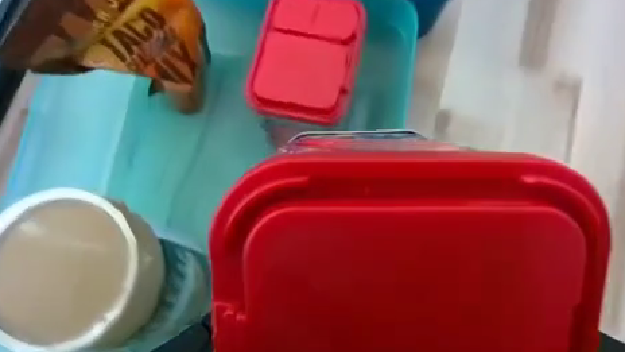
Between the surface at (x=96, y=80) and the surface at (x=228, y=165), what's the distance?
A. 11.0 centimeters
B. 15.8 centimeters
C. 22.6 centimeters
A. 11.0 centimeters
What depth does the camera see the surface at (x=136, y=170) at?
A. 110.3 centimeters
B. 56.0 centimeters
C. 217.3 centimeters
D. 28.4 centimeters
D. 28.4 centimeters
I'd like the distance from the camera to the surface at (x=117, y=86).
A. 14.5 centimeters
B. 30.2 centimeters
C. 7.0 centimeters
B. 30.2 centimeters
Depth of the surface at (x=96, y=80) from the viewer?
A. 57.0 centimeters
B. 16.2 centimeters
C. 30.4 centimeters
C. 30.4 centimeters
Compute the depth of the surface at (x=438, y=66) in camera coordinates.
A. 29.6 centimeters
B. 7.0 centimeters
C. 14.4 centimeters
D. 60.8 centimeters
A. 29.6 centimeters
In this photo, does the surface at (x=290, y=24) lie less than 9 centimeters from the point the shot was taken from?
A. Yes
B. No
B. No
